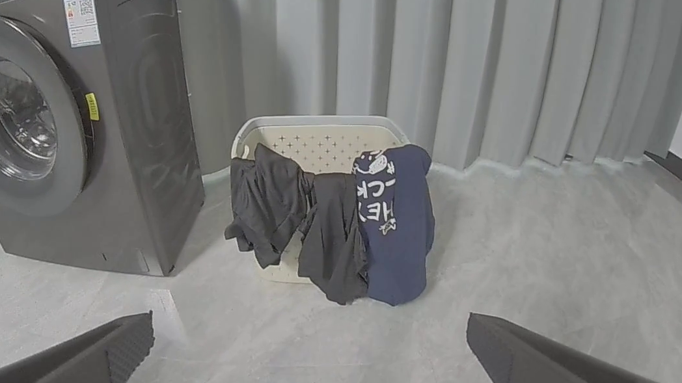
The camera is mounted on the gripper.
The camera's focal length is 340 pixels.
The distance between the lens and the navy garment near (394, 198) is 63 cm.
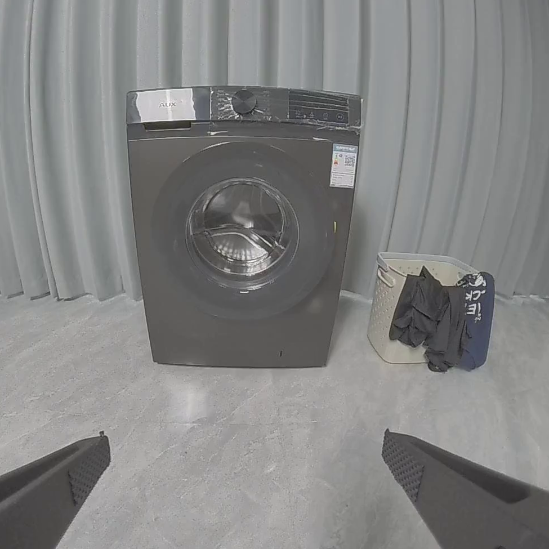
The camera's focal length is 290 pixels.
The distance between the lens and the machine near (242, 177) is 70 cm.
